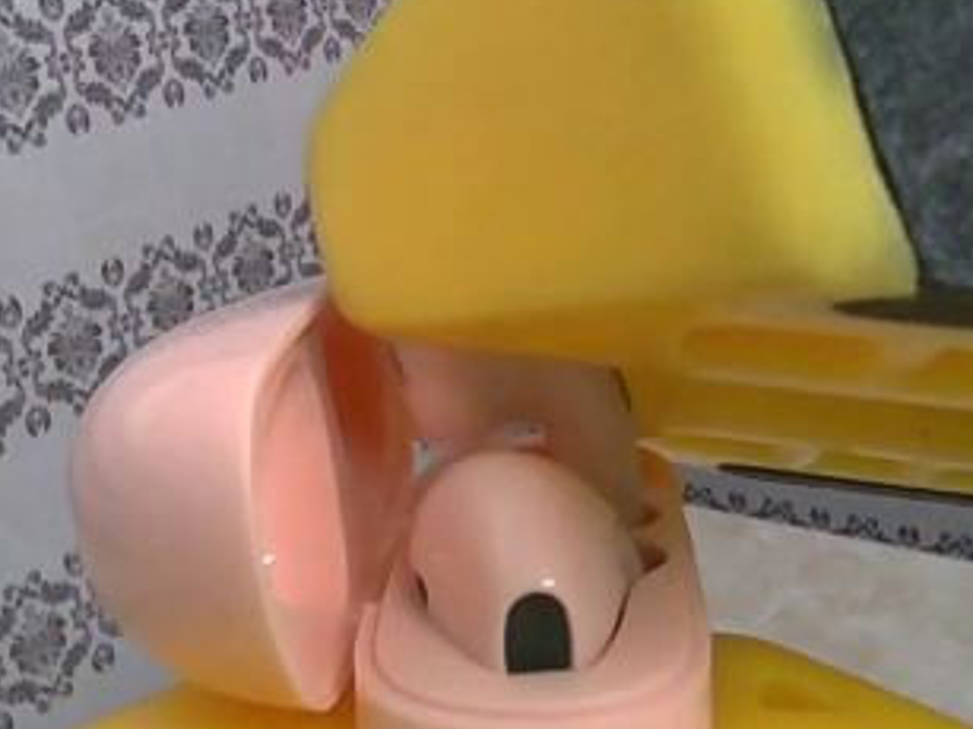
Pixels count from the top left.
Question: Looking at a see-through print of this image from behind, is the lid to the right or left of the pinkish-beige earbud seen at (524, 553)?
Answer: right

Question: If the pinkish-beige earbud seen at (524, 553) and the lid were packed into a tray keeping their left-to-right order from the photo, which end would the pinkish-beige earbud seen at (524, 553) go in, left or right?
Answer: right

